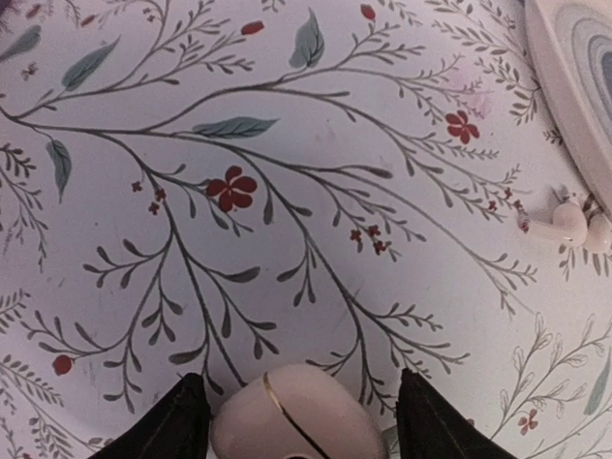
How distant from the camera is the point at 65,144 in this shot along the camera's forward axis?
0.344ft

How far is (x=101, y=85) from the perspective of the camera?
0.357ft

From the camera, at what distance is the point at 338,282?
0.10 meters

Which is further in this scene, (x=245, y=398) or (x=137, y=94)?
(x=137, y=94)

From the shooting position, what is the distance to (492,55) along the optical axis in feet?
0.40

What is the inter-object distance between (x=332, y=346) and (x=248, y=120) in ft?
0.27

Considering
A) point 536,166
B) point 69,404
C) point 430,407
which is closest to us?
point 430,407

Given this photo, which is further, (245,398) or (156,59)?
(156,59)

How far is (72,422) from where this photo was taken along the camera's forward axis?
9.1cm

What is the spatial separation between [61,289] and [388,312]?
0.388 ft

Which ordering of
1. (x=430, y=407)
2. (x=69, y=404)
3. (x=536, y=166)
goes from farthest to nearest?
1. (x=536, y=166)
2. (x=69, y=404)
3. (x=430, y=407)

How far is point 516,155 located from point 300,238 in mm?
96

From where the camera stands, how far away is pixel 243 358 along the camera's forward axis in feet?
0.33

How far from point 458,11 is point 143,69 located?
147 millimetres

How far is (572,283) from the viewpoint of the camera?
0.365 ft

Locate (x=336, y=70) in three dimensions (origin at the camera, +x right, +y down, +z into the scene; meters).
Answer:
(0.012, -0.060, 0.115)

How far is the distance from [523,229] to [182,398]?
0.428 feet

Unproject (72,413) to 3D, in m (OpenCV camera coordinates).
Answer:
(-0.090, 0.072, 0.092)

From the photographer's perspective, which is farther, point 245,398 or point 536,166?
point 536,166

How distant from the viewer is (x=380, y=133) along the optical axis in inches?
4.45

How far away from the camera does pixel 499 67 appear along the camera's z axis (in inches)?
4.80

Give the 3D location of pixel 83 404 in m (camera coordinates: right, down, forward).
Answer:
(-0.083, 0.066, 0.093)
